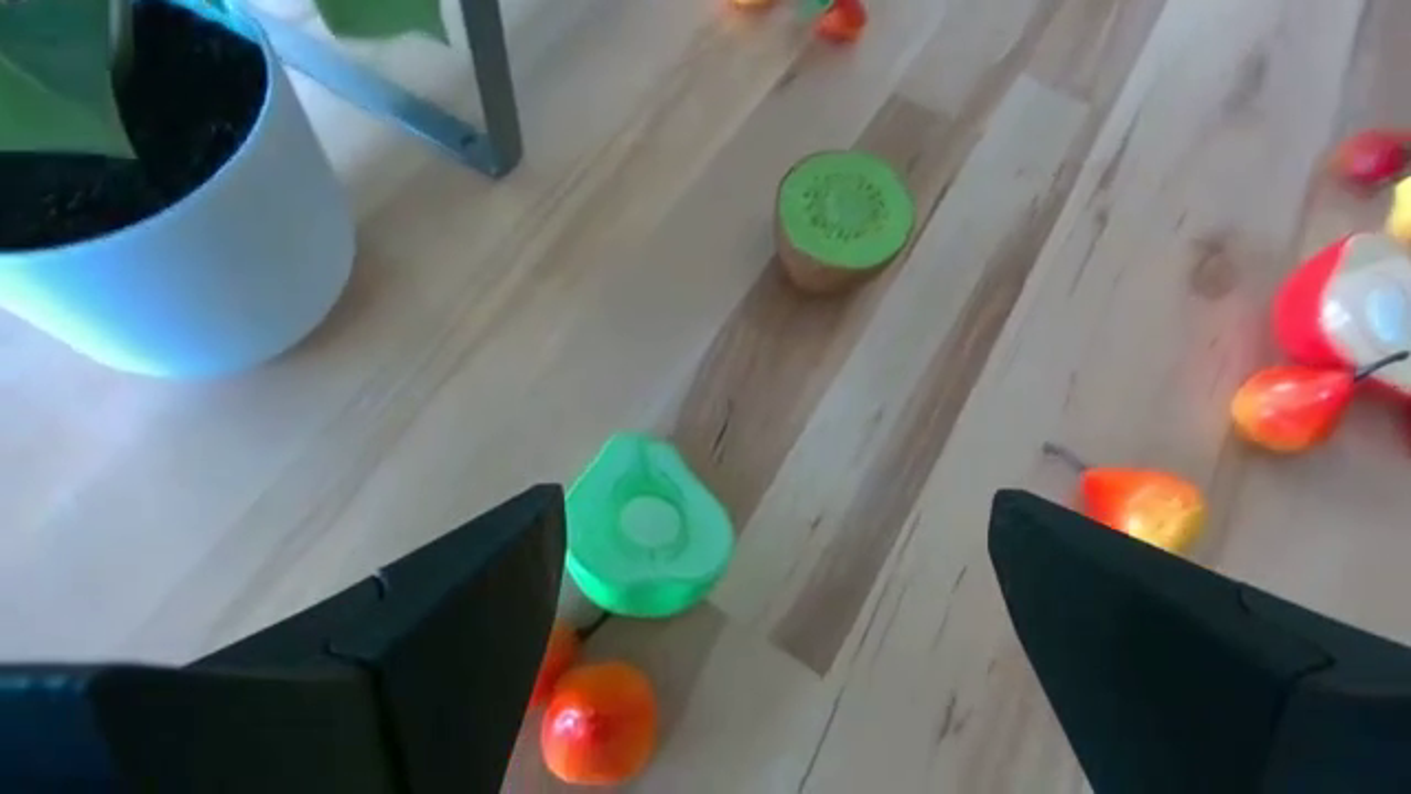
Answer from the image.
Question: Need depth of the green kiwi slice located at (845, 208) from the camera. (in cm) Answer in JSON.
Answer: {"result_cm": 24.2}

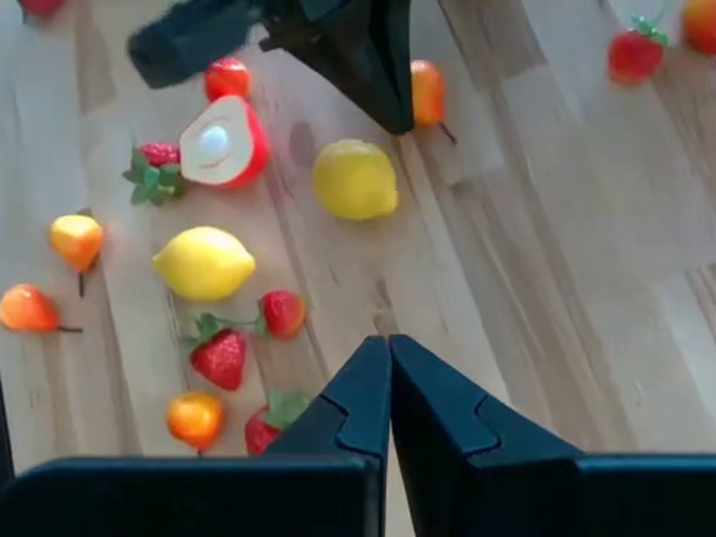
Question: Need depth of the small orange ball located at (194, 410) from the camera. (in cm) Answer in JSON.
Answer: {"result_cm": 26.6}

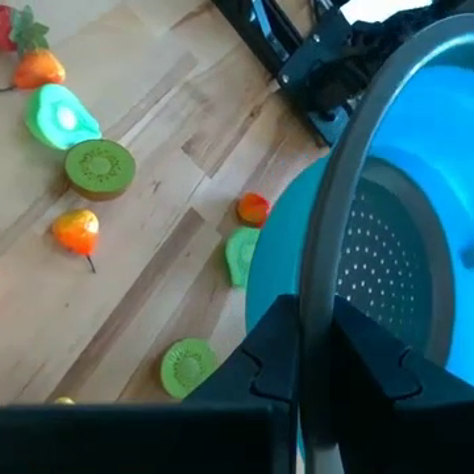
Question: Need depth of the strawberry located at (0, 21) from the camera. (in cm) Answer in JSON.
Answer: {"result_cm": 30.4}

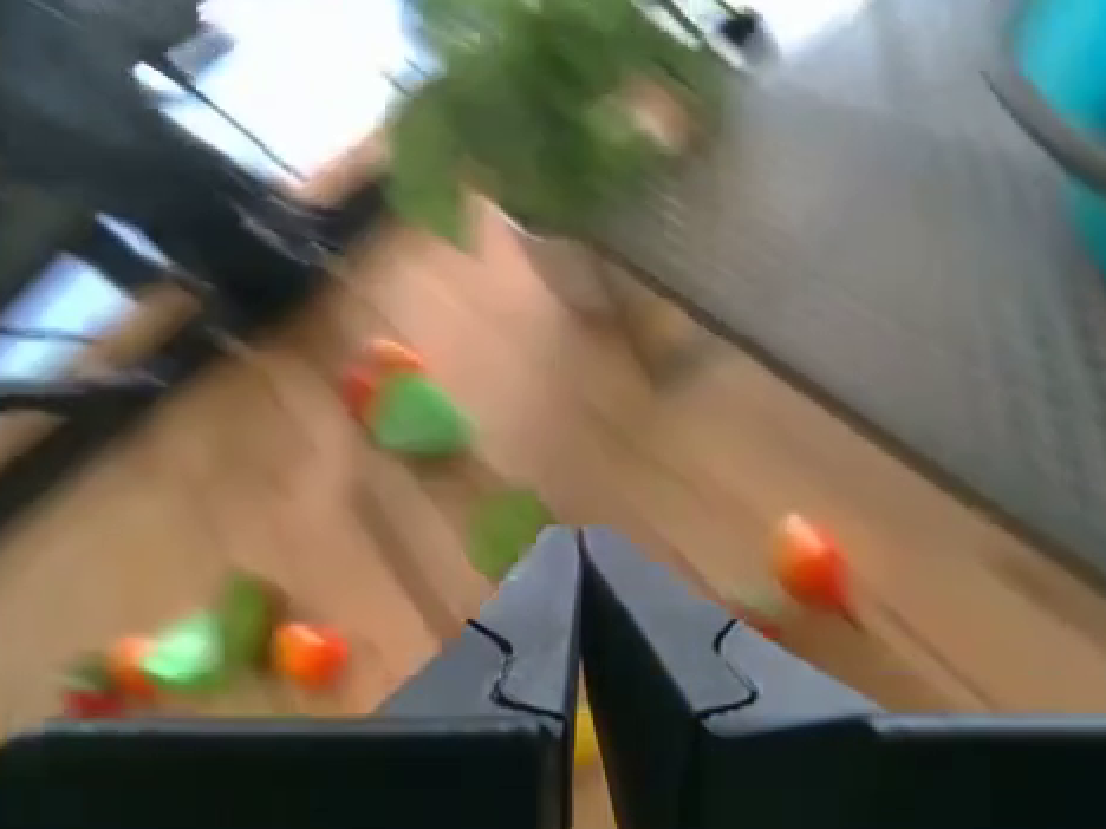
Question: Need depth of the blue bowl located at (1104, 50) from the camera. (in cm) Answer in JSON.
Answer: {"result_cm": 24.6}

